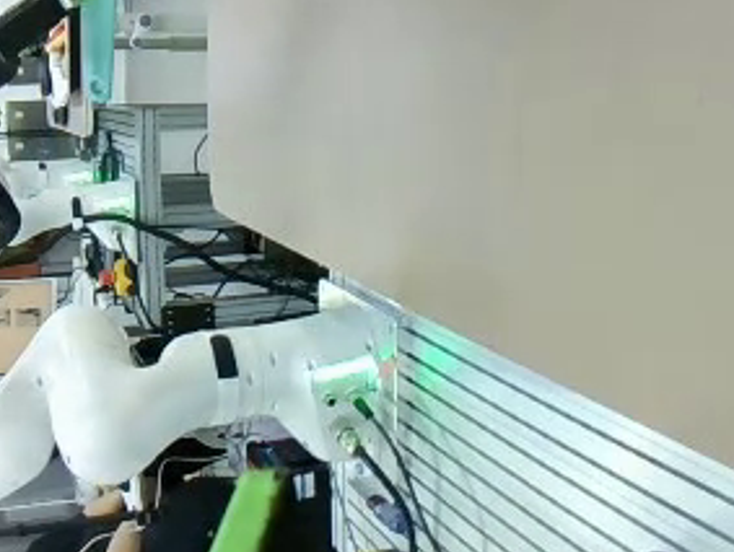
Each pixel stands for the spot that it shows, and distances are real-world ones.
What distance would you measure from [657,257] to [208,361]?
0.679 m

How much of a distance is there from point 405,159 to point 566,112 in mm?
215

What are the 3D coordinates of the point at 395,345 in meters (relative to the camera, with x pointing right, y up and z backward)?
(0.032, -0.080, -1.077)

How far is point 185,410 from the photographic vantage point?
1036mm

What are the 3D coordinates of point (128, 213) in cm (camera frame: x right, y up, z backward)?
(-64.3, 16.2, -248.7)

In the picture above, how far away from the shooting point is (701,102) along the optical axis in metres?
0.438

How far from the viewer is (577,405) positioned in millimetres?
764

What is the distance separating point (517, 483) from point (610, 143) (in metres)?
0.450

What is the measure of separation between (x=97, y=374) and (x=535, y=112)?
0.594 m

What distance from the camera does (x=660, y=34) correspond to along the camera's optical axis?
459 millimetres

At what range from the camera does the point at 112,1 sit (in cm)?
69.6

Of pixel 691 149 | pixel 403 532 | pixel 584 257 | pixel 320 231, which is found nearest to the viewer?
pixel 691 149

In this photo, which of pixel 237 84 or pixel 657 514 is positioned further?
pixel 237 84

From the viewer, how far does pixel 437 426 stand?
1.007 metres

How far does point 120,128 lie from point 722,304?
2.449m

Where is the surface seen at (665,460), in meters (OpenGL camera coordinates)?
(0.219, -0.139, -0.668)

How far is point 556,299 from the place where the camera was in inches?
22.57

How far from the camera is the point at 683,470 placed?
2.134 feet

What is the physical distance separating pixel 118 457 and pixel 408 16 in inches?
22.27

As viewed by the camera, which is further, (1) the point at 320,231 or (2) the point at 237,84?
(2) the point at 237,84

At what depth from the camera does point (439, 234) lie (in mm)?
697

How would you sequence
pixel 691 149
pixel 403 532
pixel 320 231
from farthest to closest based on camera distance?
pixel 403 532, pixel 320 231, pixel 691 149

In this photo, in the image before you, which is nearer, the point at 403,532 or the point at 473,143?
the point at 473,143
